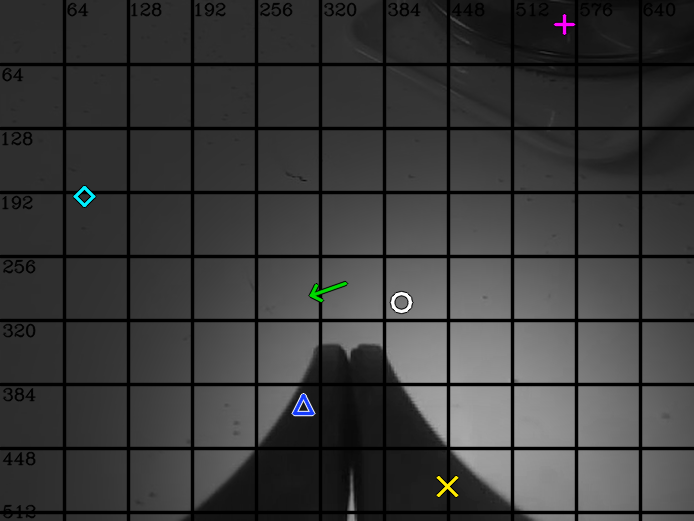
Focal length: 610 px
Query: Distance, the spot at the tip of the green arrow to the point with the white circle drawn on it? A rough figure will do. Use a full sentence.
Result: Measured in 3D, the distance from the spot at the tip of the green arrow to the point with the white circle drawn on it is 4 cm.
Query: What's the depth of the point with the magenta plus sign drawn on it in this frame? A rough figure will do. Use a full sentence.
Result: The depth of the point with the magenta plus sign drawn on it is 31 cm.
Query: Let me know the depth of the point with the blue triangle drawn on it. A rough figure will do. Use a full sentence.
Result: The point with the blue triangle drawn on it is at a depth of 9 cm.
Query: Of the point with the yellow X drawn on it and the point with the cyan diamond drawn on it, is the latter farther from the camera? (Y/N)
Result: Y
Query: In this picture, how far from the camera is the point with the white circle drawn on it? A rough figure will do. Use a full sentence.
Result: From the lens, the point with the white circle drawn on it is about 25 cm away.
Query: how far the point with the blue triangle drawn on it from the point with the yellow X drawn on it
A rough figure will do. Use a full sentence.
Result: Between the point with the blue triangle drawn on it and the point with the yellow X drawn on it, the distance is 3 cm.
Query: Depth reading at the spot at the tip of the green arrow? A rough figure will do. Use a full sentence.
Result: From where the picture was taken, the spot at the tip of the green arrow is about 26 cm away.
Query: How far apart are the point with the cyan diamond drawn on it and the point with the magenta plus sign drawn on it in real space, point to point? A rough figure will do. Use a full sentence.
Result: Measured in 3D, the distance from the point with the cyan diamond drawn on it to the point with the magenta plus sign drawn on it is 26 cm.
